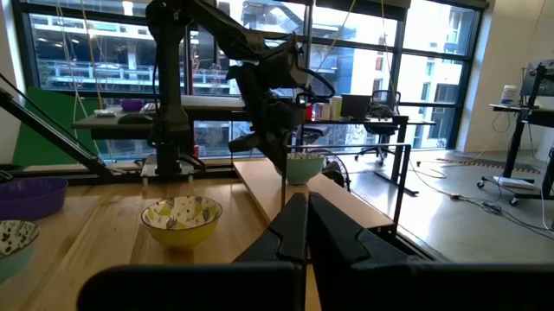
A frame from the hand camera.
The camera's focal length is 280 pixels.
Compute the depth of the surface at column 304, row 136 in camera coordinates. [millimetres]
Close to 3256 millimetres.
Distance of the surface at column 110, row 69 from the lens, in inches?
The camera is 114.2 inches from the surface at column 110, row 69.
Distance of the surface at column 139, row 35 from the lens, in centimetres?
Roughly 288.7 centimetres.
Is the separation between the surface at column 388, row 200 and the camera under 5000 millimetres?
yes
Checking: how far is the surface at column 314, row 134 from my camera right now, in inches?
The camera is 130.3 inches from the surface at column 314, row 134.
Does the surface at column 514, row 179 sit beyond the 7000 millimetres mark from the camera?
no
